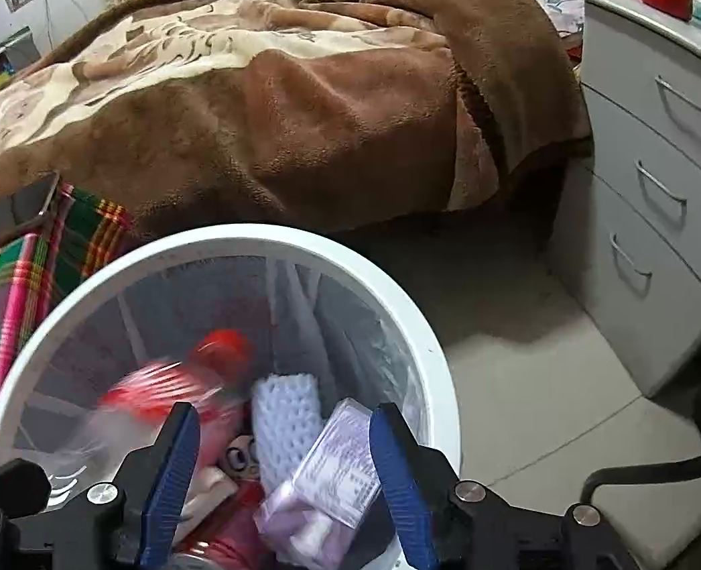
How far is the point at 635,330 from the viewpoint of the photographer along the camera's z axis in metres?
0.582

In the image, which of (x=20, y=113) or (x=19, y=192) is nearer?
(x=19, y=192)

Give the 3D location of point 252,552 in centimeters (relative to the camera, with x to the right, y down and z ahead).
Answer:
(-4.2, 12.8, 16.4)

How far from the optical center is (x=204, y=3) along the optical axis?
103.2 centimetres

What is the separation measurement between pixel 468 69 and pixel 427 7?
143 millimetres

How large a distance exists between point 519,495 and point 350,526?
0.514 m

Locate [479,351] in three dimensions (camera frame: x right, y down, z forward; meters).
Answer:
(0.230, 0.112, 0.698)

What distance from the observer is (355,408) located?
0.616ft

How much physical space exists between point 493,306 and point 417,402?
64.5 centimetres

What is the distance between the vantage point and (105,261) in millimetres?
349

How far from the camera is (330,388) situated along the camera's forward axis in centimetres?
26.5

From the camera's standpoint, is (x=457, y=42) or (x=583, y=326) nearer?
(x=457, y=42)

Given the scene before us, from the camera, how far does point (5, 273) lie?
0.237 metres

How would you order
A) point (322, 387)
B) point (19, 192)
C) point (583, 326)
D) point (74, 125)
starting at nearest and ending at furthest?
point (322, 387), point (19, 192), point (74, 125), point (583, 326)

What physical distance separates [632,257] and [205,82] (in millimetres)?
681

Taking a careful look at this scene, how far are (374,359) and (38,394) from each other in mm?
191

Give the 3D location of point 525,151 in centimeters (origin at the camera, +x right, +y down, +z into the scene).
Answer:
(25.9, -19.4, 54.4)

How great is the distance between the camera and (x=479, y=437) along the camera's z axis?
0.604 m

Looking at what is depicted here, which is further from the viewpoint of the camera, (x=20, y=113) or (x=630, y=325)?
(x=20, y=113)

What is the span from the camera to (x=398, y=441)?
9.6 cm

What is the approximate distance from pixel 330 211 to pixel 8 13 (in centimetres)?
260.0

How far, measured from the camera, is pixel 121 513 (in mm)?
62

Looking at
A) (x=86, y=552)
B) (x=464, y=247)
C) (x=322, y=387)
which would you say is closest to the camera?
(x=86, y=552)
